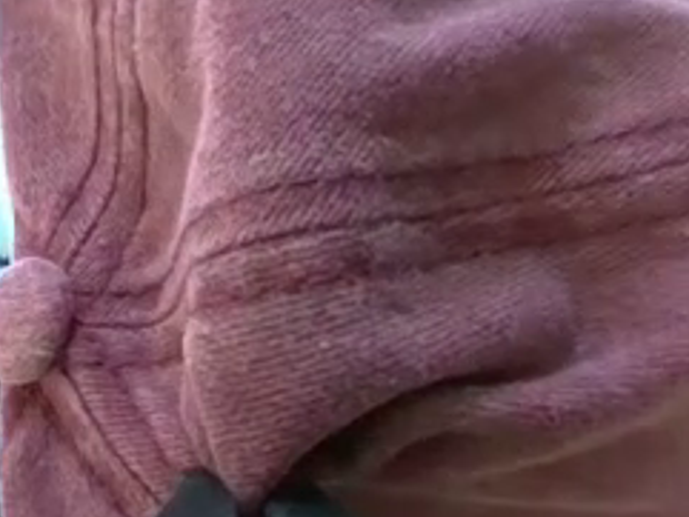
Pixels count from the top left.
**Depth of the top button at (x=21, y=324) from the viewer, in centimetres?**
Estimated at 11.5 cm.

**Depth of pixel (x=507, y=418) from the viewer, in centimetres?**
Estimated at 10.5 cm.

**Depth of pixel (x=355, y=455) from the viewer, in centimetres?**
Estimated at 10.3 cm.

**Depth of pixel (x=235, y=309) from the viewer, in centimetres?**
Estimated at 9.9 cm.

